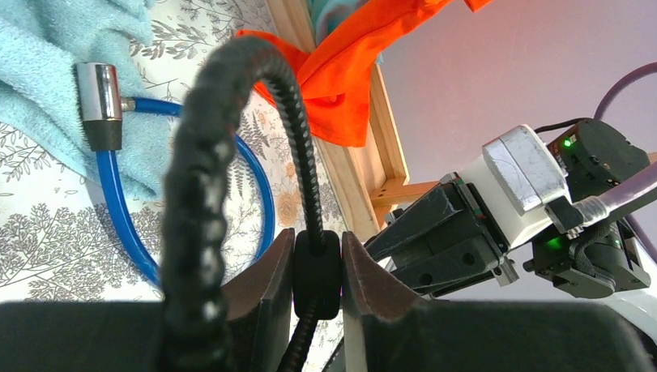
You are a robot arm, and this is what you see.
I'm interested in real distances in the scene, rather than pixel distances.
Query: dist point [368, 315] to point [590, 209]?
Result: 18.0 centimeters
Query: Checking: how far is point [613, 177] from point [352, 285]?
Result: 21.4 centimeters
Query: Length of the straight line joining point [627, 66] and point [589, 40]?
Result: 7.7 centimeters
